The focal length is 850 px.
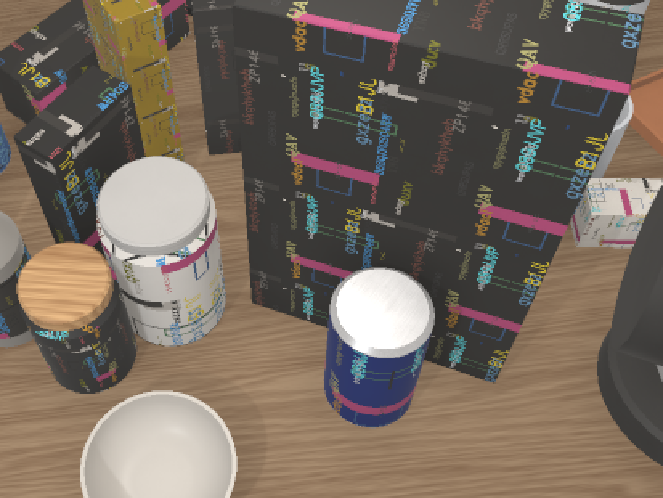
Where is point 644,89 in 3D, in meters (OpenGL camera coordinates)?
(0.286, 0.149, -0.832)

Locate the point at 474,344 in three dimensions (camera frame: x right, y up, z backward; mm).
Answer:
(99, -67, -626)

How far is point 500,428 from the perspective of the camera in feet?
2.113

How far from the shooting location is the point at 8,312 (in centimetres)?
61.6

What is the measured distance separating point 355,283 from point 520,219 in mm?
117

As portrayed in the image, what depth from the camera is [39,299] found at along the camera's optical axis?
55.1 cm

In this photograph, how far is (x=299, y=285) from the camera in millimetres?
640

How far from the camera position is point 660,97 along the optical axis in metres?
0.827

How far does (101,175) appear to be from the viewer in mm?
609

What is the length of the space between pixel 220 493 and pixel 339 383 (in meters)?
0.112

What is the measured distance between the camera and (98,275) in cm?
56.3

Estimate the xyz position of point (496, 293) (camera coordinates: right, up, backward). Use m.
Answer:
(0.104, -0.028, -0.566)

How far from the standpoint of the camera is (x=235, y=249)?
2.354ft

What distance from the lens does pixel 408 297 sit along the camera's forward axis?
55.8cm
